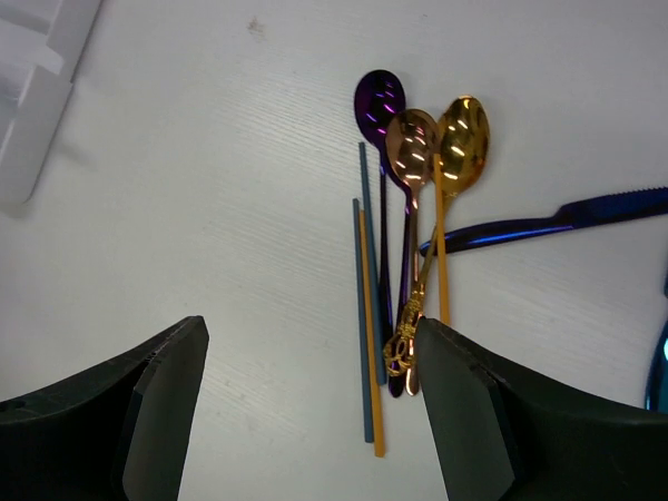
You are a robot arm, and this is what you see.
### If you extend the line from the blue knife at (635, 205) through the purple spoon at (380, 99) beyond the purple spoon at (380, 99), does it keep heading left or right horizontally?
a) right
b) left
b)

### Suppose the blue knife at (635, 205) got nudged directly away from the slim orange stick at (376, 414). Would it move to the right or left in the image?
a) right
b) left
a)

